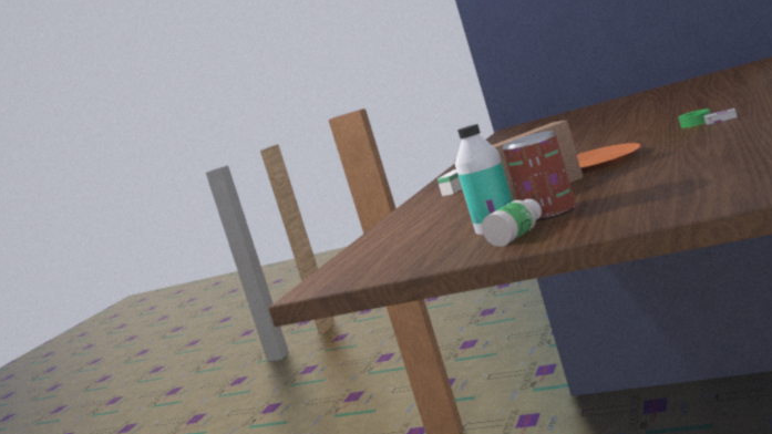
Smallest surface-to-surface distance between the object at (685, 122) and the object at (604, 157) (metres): 0.15m
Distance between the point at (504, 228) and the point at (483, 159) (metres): 0.13m
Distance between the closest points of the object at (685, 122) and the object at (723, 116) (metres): 0.02m
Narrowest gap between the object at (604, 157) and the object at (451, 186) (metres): 0.20m
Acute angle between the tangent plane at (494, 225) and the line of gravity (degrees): 0 deg
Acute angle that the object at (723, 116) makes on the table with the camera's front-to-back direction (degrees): 70 deg
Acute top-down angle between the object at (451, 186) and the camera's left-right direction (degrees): 56 deg
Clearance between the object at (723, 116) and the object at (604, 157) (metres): 0.15m
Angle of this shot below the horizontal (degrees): 9 deg
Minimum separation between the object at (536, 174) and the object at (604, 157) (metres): 0.20m
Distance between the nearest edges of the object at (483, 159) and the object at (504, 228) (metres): 0.03m
